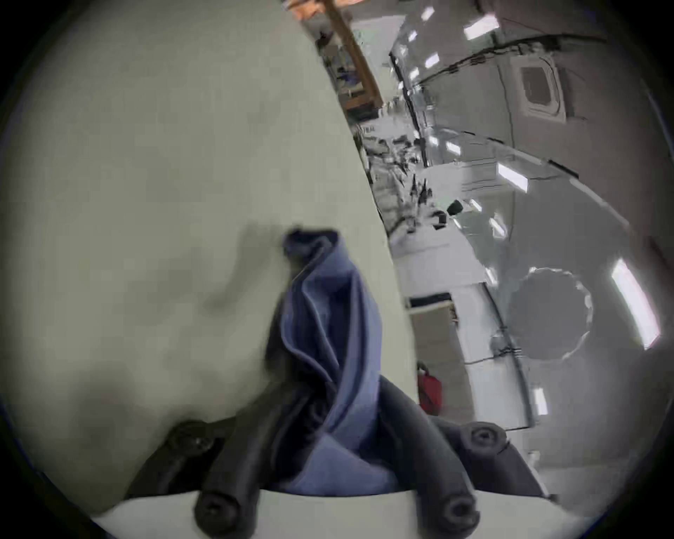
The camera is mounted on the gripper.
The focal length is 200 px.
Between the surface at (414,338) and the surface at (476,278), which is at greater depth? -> surface at (476,278)
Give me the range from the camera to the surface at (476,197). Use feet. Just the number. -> 16.4
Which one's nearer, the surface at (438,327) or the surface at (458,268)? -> surface at (438,327)
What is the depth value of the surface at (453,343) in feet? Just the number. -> 3.9
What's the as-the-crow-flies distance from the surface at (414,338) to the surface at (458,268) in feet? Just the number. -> 7.7
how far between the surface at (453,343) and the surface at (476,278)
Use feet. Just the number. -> 7.2
